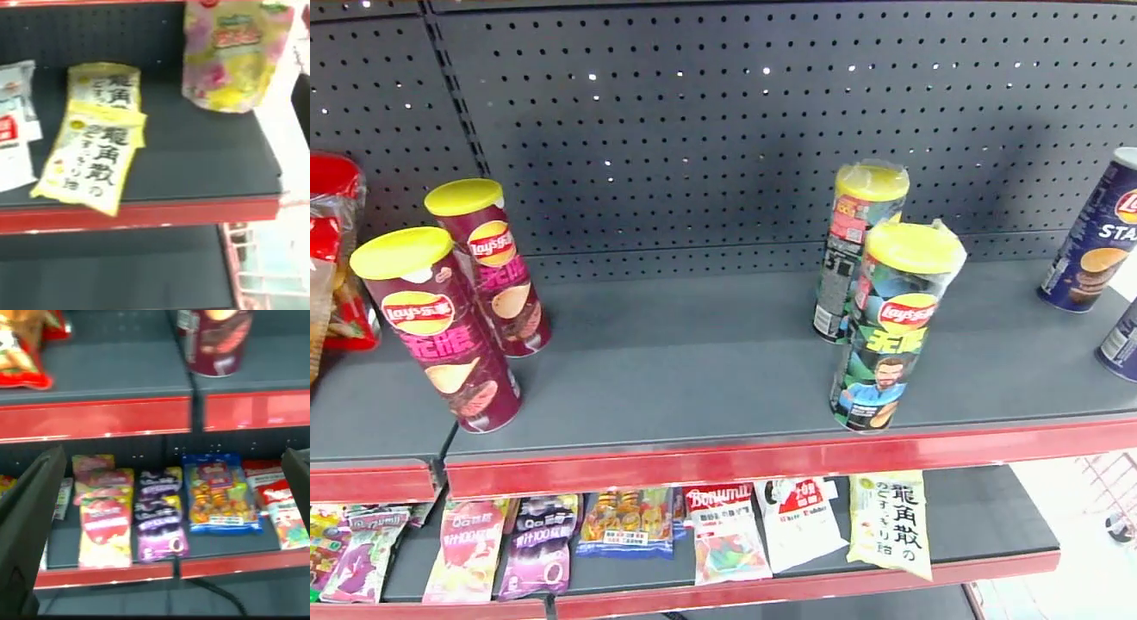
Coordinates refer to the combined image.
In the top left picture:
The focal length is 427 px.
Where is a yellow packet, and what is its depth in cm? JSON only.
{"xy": [99, 139], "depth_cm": 68.5}
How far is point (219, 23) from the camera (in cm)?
67.7
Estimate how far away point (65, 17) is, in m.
0.75
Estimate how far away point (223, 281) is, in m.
0.94
